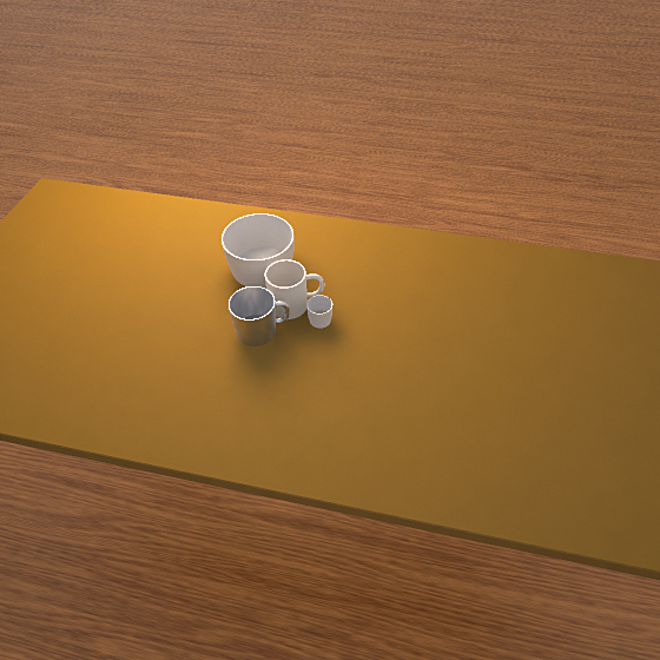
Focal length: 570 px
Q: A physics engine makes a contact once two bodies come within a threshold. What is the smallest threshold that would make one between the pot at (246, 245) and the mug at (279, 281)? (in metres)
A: 0.015
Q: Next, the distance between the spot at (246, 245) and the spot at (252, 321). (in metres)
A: 0.293
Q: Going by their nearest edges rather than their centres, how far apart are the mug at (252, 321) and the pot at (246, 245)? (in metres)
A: 0.066
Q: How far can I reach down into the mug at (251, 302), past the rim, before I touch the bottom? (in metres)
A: 0.075
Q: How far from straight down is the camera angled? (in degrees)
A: 41
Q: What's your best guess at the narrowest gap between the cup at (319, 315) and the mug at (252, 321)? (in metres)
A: 0.034
